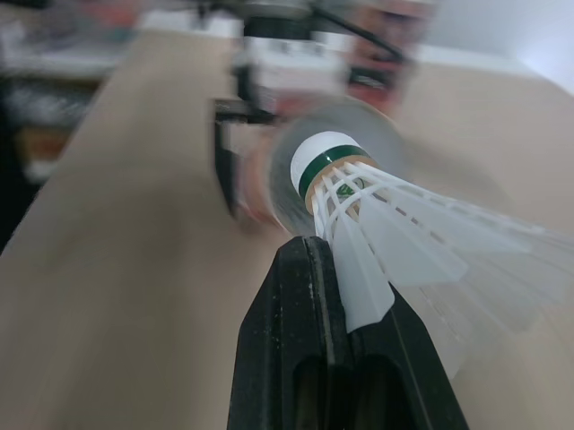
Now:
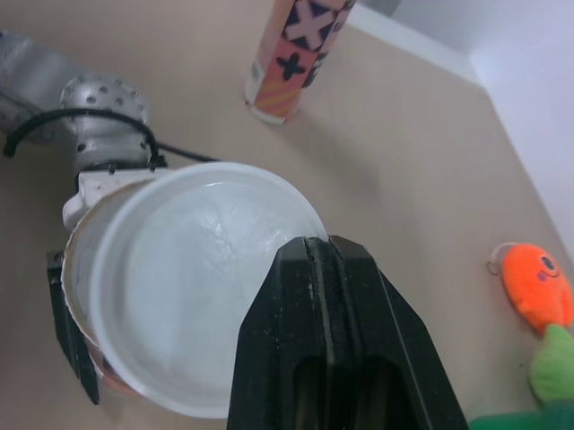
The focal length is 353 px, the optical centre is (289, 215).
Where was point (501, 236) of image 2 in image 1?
out of view
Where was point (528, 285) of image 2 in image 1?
out of view
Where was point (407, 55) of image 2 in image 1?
[457, 72]
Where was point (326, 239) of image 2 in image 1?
on the gripper
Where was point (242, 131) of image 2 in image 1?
hidden
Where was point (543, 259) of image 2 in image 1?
out of view
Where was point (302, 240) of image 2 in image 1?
on the gripper
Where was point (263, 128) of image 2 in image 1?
hidden
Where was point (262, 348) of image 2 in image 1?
on the gripper
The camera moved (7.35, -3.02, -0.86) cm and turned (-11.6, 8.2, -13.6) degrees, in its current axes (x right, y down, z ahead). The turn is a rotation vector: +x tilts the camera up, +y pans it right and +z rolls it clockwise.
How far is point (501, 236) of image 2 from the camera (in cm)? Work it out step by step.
Same point in image 1: out of view, so can't triangulate
Depth by eye ≈ 44.9 cm
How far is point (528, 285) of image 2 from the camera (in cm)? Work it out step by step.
Same point in image 1: out of view, so can't triangulate
Depth by eye ≈ 37.1 cm
